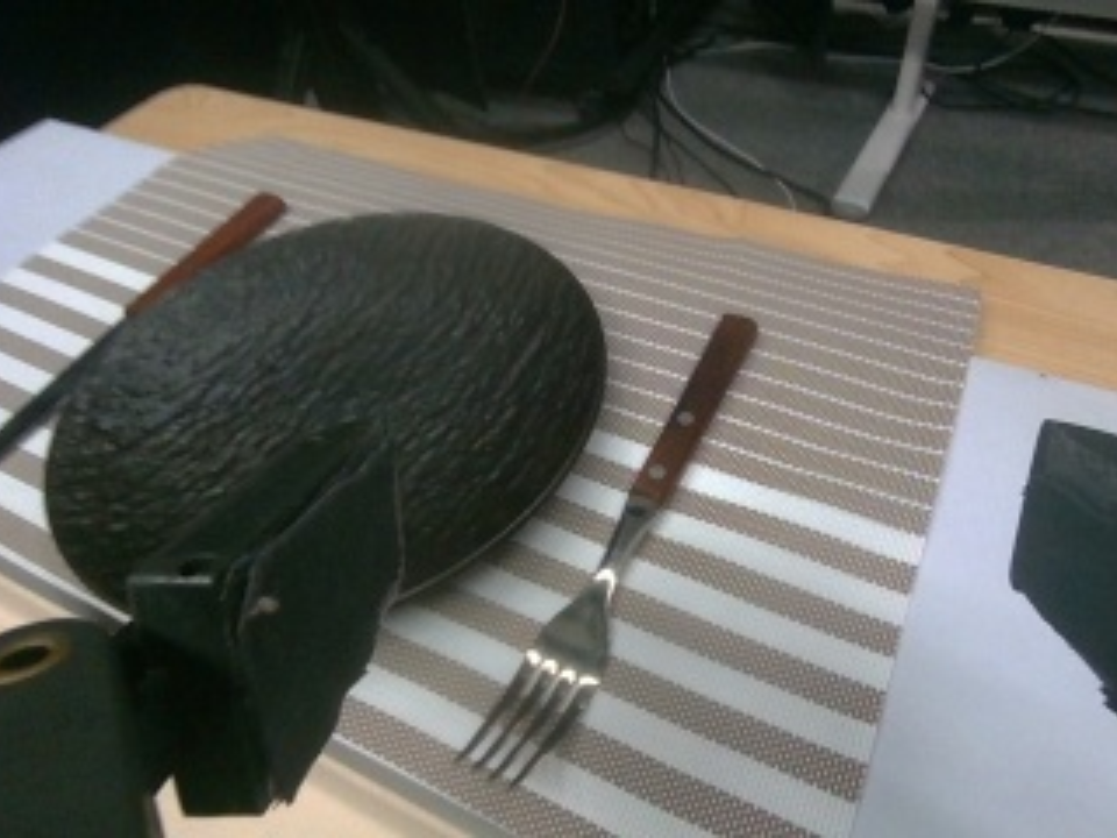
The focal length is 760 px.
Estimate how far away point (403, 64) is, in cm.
147.2
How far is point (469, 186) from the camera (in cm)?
43.8
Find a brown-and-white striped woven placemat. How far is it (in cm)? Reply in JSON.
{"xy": [720, 741], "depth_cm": 22.0}
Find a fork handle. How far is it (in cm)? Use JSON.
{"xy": [731, 340], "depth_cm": 31.1}
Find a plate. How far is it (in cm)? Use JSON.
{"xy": [413, 322], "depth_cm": 32.6}
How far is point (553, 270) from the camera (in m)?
0.324
